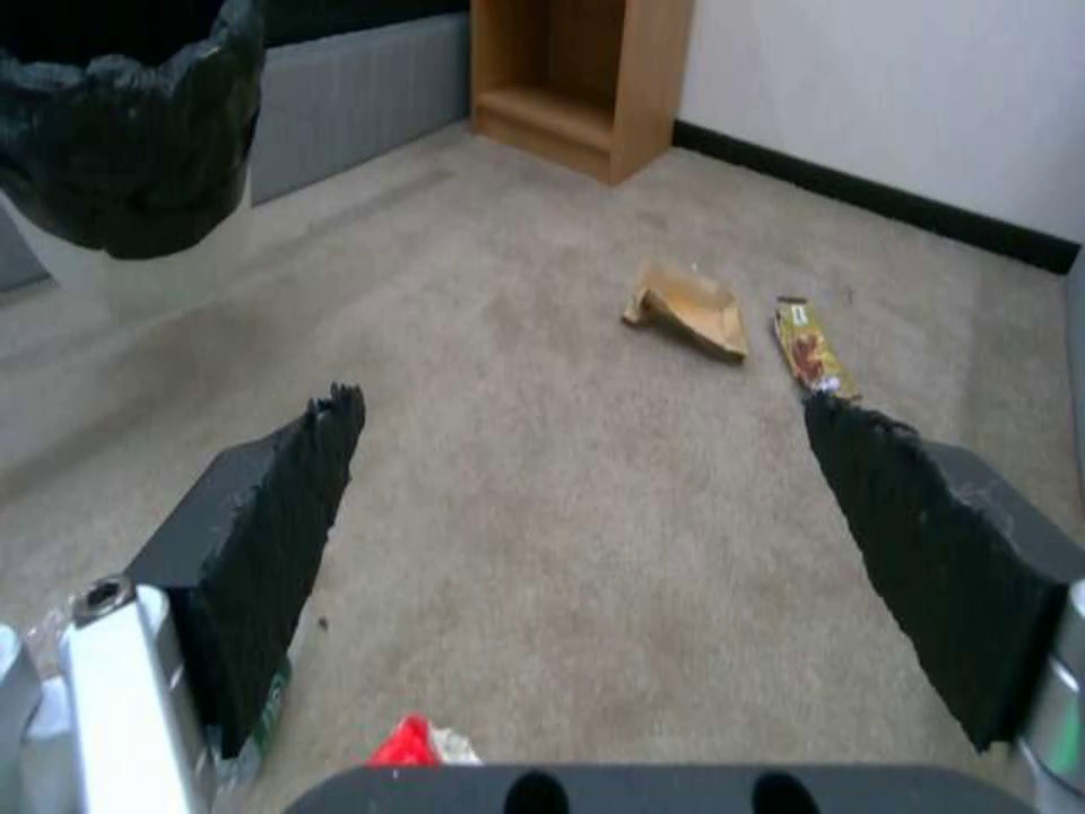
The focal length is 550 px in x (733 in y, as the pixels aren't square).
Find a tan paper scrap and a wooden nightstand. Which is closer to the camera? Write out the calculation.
Tan paper scrap: pixel (691, 310), depth ~ 78.1 cm
Wooden nightstand: pixel (576, 85), depth ~ 145.8 cm
Comparison: 78.1 < 145.8
Answer: tan paper scrap
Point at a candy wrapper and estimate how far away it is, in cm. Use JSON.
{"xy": [809, 344], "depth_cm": 80.5}
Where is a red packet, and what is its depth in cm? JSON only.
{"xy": [424, 743], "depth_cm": 38.7}
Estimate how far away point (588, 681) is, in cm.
46.8
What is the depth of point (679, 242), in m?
1.041
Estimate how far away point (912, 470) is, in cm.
9.3
